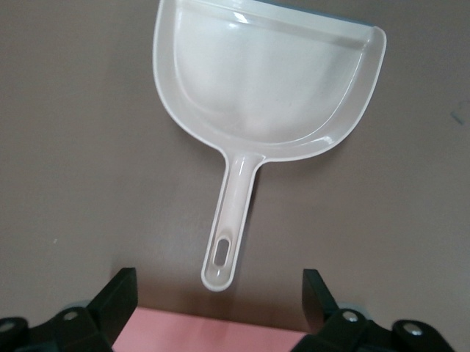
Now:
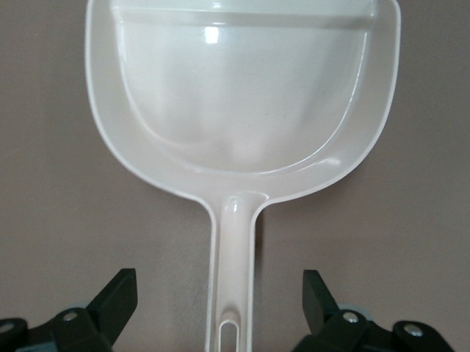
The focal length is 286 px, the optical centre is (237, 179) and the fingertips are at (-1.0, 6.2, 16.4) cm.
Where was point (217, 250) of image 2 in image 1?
[225, 188]
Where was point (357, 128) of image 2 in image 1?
[341, 121]
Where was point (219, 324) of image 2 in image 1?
[217, 239]
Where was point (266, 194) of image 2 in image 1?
[266, 156]
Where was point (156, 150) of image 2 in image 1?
[189, 111]
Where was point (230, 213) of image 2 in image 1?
[239, 165]
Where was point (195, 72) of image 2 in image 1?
[229, 57]
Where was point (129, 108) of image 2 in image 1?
[175, 75]
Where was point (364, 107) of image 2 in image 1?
[349, 107]
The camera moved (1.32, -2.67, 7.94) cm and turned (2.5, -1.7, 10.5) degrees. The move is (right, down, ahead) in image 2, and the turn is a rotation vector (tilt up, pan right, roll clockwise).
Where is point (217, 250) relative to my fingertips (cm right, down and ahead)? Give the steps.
Match in image 1: (225, 188)
Lens distortion: small
Without the rotation = (225, 188) rotated by (-2.5, 1.7, -10.5) degrees = (236, 202)
Disparity in y = 202 - 250 = -48 px
Pixels from centre = 202 - 179 = 23 px
Depth = (focal length · move down - pixels from centre · move ahead) / disparity = (286 · (-2.67) - 23 · 7.94) / (-48) = (-763.62 - 182.62) / (-48) = -946.24 / (-48) = 19.7 cm
Right of the camera = (x - centre x) · depth / focal length = (217 - 237) · 19.7 / 286 = -1.4 cm
Down from the camera = (y - centre y) · depth / focal length = (250 - 179) · 19.7 / 286 = 4.9 cm
From the fingertips = (right, down, depth) - fingertips = (-1.4, 4.9, 19.7) - (-1.0, 6.2, 16.4) = (-0.4, -1.3, 3.3) cm
Between the fingers? no
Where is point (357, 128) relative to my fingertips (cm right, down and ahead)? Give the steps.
Match in image 1: (341, 121)
Lens distortion: small
Without the rotation = (341, 121) rotated by (-2.5, 1.7, -10.5) degrees = (338, 115)
Disparity in x = 338 - 357 = -19 px
Pixels from centre = 338 - 237 = 101 px
Depth = (focal length · move right - pixels from centre · move ahead) / disparity = (286 · 1.32 - 101 · 7.94) / (-19) = (377.52 - 801.94) / (-19) = -424.42 / (-19) = 22.3 cm
Right of the camera = (x - centre x) · depth / focal length = (357 - 237) · 22.3 / 286 = 9.4 cm
Down from the camera = (y - centre y) · depth / focal length = (128 - 179) · 22.3 / 286 = -4.0 cm
From the fingertips = (right, down, depth) - fingertips = (9.4, -4.0, 22.3) - (-1.0, 6.2, 16.4) = (10.4, -10.2, 5.9) cm
Between the fingers? no
